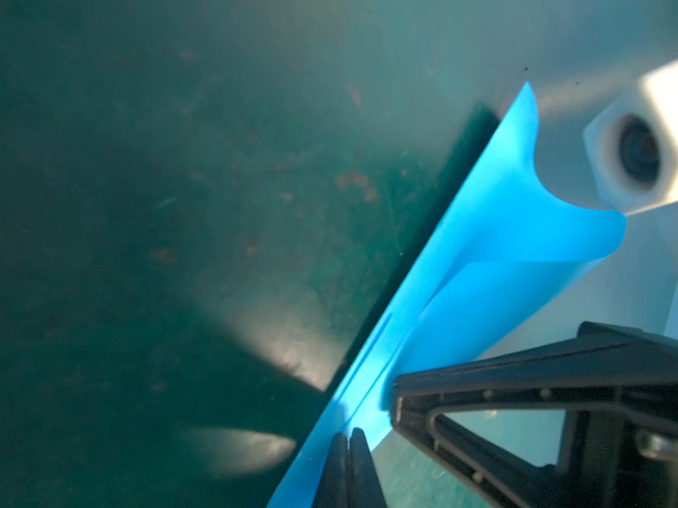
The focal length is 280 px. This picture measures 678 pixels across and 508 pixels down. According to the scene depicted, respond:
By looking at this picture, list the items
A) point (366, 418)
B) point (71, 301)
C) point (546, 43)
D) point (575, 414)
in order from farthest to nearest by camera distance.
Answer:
point (546, 43) → point (366, 418) → point (575, 414) → point (71, 301)

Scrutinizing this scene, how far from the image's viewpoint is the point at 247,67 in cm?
6.7

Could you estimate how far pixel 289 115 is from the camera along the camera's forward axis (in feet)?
0.24

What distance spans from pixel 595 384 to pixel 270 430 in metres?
0.09

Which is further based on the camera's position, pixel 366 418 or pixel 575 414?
pixel 366 418

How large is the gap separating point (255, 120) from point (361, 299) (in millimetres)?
57

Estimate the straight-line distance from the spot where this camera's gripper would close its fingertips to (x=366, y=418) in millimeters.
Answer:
11

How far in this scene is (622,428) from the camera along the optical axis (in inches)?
2.62

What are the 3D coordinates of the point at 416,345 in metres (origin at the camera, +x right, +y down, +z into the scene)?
(0.030, 0.033, 0.107)

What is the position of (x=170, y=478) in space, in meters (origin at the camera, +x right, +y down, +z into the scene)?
(-0.041, 0.051, 0.068)

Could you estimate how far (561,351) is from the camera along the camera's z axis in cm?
8.7

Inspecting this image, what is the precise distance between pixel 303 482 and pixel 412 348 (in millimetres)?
55

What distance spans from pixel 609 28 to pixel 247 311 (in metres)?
0.24

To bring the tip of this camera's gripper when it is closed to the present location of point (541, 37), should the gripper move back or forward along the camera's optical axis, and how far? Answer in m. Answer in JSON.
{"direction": "forward", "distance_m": 0.036}

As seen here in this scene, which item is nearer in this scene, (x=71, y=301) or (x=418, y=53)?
(x=71, y=301)

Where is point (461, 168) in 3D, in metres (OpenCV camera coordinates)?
(0.047, -0.031, 0.110)

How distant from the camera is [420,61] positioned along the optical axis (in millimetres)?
93

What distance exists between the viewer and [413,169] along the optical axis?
9.7 centimetres

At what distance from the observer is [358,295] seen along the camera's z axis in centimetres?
9.2

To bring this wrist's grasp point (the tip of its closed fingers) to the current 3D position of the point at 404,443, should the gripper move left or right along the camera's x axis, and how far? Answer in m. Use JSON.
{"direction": "right", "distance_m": 0.025}

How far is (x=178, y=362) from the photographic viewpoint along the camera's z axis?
6.6 centimetres

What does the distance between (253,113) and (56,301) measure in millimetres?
53

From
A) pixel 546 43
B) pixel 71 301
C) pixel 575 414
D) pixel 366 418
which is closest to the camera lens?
pixel 71 301

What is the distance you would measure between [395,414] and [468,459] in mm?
25

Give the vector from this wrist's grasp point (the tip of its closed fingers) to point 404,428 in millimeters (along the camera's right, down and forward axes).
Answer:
(21, 2, 5)

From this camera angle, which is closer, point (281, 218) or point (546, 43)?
point (281, 218)

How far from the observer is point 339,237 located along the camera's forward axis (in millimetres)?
86
